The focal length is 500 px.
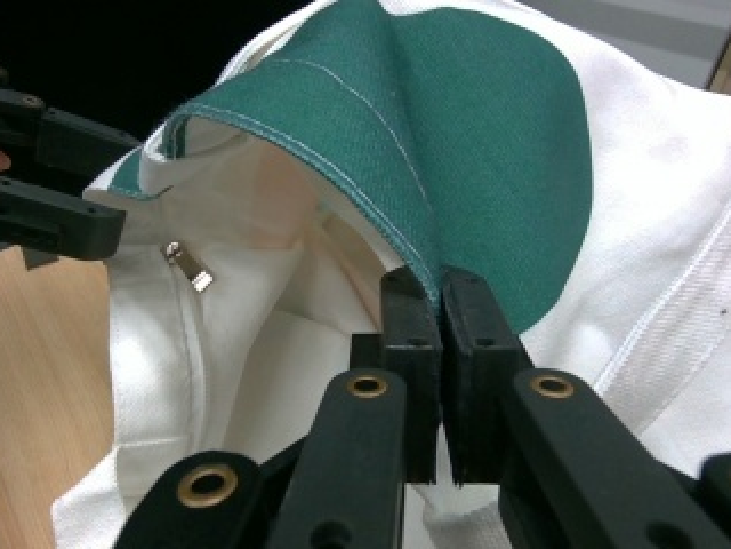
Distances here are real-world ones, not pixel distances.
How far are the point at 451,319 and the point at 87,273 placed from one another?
13.36 inches

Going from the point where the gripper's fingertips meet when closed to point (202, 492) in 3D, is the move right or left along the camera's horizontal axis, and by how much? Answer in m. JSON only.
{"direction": "left", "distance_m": 0.032}

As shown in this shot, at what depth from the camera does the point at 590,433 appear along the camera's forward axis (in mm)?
59

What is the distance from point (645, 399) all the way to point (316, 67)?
11.9 cm

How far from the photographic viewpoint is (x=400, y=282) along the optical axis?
0.333ft

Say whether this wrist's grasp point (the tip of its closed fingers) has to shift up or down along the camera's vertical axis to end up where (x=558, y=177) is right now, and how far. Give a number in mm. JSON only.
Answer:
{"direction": "up", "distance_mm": 39}

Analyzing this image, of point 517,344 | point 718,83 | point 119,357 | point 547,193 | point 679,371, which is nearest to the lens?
point 517,344

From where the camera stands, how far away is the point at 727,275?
14.5cm

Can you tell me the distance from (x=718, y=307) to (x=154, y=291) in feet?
0.632

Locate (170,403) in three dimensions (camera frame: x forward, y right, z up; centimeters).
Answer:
(18.0, -7.0, -4.6)

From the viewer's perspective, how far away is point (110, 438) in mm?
258

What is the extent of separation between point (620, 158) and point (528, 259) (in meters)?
0.062

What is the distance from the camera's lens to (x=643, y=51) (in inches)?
52.01

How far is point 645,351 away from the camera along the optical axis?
0.131m

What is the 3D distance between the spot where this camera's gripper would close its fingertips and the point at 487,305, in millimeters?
24

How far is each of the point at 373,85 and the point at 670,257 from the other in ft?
0.373

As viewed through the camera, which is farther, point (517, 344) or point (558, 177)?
point (558, 177)

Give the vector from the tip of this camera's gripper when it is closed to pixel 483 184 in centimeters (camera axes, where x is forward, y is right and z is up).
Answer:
(4.3, 2.4, 3.5)

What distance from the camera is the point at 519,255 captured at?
151 mm

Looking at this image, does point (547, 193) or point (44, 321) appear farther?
point (44, 321)

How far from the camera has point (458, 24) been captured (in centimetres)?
16.5

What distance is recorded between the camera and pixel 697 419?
6.39 inches

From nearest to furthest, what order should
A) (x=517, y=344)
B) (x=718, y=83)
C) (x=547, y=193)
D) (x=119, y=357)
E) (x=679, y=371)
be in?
(x=517, y=344)
(x=679, y=371)
(x=547, y=193)
(x=119, y=357)
(x=718, y=83)

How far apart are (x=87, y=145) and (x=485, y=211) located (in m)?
0.175

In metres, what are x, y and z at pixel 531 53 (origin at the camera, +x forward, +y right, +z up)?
(0.167, 0.057, 0.076)

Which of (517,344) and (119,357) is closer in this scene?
(517,344)

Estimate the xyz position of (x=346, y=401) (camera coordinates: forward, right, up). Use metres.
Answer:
(0.067, -0.003, -0.017)
